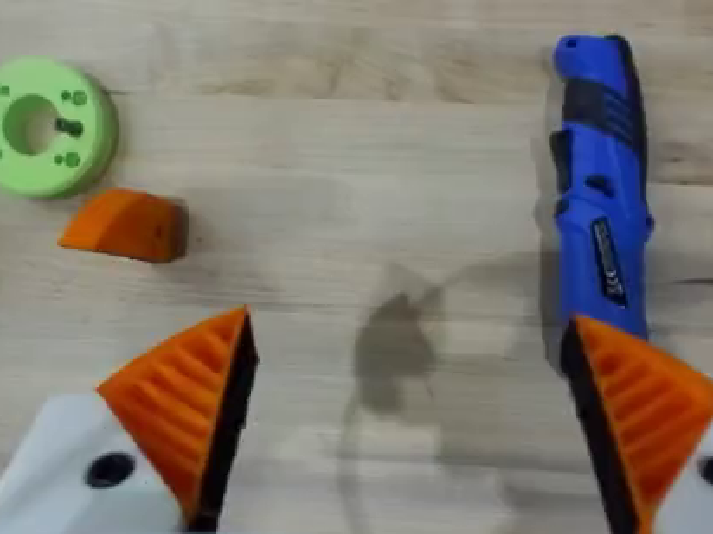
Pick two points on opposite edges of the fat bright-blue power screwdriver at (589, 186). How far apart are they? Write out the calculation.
Actual size ≈ 4.7 cm
Edge pixels: (558, 188), (645, 184)
Apparent size = √((645 - 558)² + (188 - 184)²) = 87 px
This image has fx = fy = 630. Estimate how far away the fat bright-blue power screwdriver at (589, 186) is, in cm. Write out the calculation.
Distance = focal length × actual size / apparent size = 630 × 4.7 / 87 = 34.0 cm
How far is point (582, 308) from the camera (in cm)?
35.0
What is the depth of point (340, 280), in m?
0.400
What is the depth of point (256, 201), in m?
0.405
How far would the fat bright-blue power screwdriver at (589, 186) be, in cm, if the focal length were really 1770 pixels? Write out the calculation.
Distance = focal length × actual size / apparent size = 1770 × 4.7 / 87 = 95.6 cm
